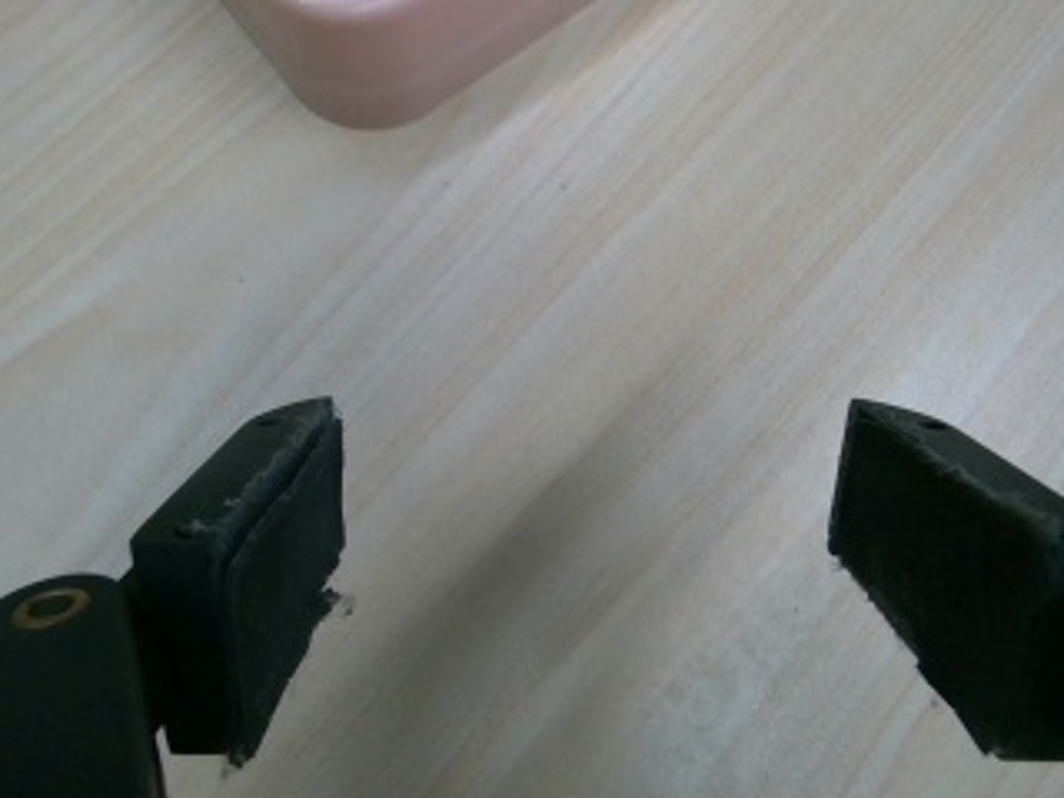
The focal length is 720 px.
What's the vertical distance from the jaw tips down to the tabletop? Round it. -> The tool tip's height over the tabletop is 3 centimetres.
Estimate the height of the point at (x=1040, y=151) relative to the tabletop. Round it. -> Measured up from the tabletop, the point at (x=1040, y=151) is at 0 centimetres.
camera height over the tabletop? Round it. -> The lens's height over the tabletop is 15 centimetres.
